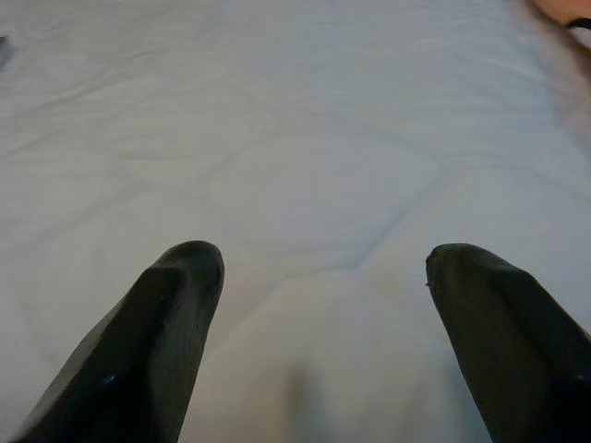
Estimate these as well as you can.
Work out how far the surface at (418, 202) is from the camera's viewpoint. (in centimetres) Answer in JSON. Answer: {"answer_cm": 20.9}
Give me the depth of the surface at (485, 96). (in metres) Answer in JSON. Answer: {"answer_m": 0.265}
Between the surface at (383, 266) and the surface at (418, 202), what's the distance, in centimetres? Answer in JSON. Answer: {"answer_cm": 4.6}
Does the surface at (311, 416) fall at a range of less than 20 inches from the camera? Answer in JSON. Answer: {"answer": true}
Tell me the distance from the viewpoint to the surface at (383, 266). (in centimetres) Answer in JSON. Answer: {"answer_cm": 18.9}
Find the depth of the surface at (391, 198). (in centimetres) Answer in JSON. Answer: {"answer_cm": 21.3}
